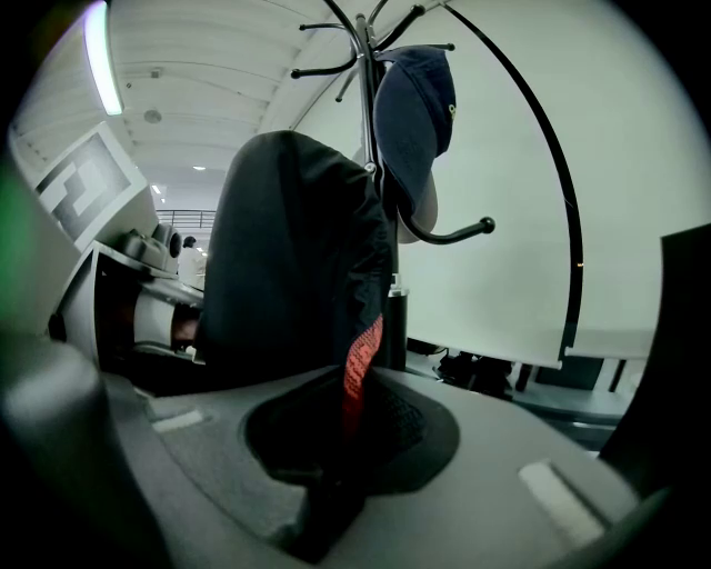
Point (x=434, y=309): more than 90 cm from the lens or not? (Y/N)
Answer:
N
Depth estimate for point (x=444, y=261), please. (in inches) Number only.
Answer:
18.6
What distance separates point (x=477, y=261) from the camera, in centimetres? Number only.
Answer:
40.4
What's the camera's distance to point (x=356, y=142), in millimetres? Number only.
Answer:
720
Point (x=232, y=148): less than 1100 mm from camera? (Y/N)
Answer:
N
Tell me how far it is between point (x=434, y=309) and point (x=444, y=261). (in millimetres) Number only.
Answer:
154
